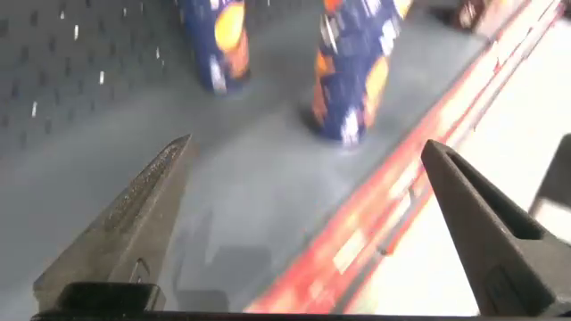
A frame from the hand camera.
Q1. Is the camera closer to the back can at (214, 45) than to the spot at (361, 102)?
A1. no

